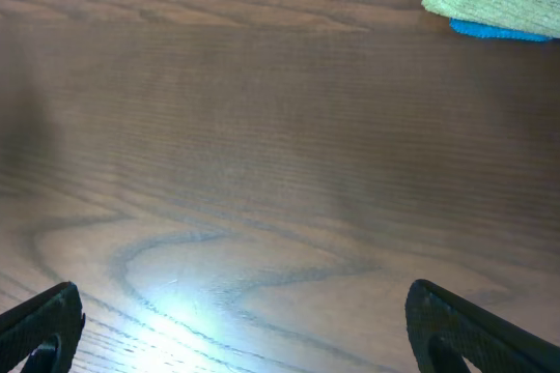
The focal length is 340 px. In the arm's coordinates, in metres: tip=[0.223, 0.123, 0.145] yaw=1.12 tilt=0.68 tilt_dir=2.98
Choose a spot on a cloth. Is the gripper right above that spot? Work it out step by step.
Cloth: pixel (542, 17)
Spot straight below the gripper: (288, 279)
Offset right in the image ≈ 0.167 m
Offset up in the image ≈ 0.165 m
Image right, in the arm's axes = (cos(yaw), sin(yaw)) = (cos(1.12), sin(1.12)) = (0.436, 0.900)
Image up, in the arm's axes = (-sin(yaw), cos(yaw)) = (-0.900, 0.436)
Move = offset right · image right + offset up · image up = 0.167 · (0.436, 0.900) + 0.165 · (-0.900, 0.436) = (-0.076, 0.222) m
Goal = tip + move = (0.223, 0.123) + (-0.076, 0.222) = (0.147, 0.345) m
Length of the move = √((-0.076)² + 0.222²) = 0.235 m
Lined up (within 0.02 m)? 0.235 ≥ 0.02, so no
